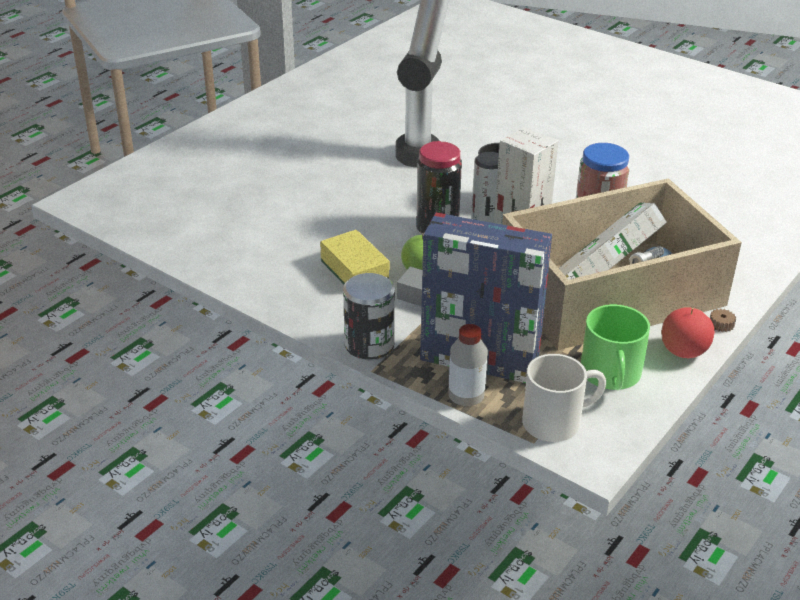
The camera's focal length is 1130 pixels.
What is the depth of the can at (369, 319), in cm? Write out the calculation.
Physical size ≈ 12.5 cm
Endpoints: (369, 273), (369, 359)
Apparent size = 359 - 273 = 86 px
Depth = focal length · physical size / apparent size = 1130 · 12.5 / 86 = 164.2 cm
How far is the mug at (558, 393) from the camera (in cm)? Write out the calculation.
Physical size ≈ 11.6 cm
Endpoints: (536, 437), (575, 360)
Apparent size = √((575 - 536)² + (437 - 360)²) = 86 px
Depth = focal length · physical size / apparent size = 1130 · 11.6 / 86 = 152.4 cm
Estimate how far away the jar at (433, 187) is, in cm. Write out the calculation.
Physical size ≈ 7.1 cm
Endpoints: (417, 187), (460, 188)
Apparent size = √((460 - 417)² + (188 - 187)²) = 43 px
Depth = focal length · physical size / apparent size = 1130 · 7.1 / 43 = 186.6 cm
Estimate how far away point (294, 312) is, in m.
1.747
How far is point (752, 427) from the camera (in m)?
2.478
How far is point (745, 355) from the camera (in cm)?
267.5
